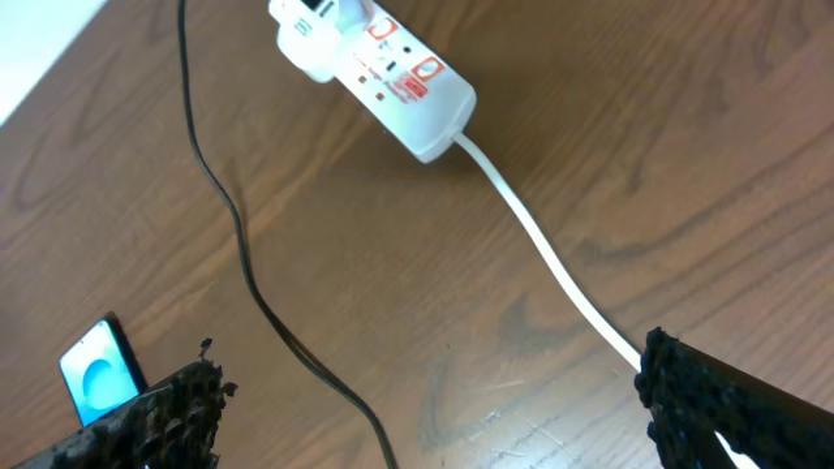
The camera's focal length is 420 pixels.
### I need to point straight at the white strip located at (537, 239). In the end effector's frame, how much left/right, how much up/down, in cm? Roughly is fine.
Right 9 centimetres; down 6 centimetres.

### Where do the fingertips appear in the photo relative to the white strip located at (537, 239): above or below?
Below.

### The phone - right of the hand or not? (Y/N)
N.

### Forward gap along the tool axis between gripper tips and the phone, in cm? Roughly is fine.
22 centimetres.

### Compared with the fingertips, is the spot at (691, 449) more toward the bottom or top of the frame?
Bottom.

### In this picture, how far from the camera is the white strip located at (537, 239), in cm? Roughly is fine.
29 centimetres.

